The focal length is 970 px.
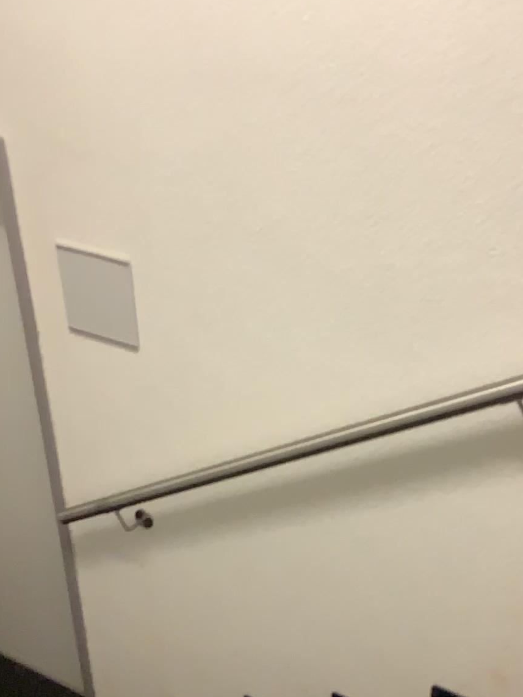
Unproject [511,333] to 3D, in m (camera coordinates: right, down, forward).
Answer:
(0.45, -0.03, 1.74)

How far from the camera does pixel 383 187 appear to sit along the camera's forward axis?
176 centimetres

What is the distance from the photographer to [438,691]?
7.24 feet

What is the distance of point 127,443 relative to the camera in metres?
2.44

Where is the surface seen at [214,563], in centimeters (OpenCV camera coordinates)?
(-12, 55, 246)

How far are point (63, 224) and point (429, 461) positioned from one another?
0.98 m

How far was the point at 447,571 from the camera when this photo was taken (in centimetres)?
205

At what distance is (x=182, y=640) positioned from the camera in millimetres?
2674

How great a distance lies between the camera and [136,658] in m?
2.83

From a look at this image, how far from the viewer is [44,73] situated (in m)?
2.08

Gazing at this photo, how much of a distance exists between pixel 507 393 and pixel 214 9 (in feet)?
2.87

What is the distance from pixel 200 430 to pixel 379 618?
0.61 meters

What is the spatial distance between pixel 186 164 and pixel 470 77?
0.62 meters

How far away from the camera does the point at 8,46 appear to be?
2104 mm

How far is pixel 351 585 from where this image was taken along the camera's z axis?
7.30ft

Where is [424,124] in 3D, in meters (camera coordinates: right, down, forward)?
(0.28, -0.38, 1.67)

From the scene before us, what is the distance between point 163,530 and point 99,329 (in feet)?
1.85

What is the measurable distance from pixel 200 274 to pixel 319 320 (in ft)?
0.95
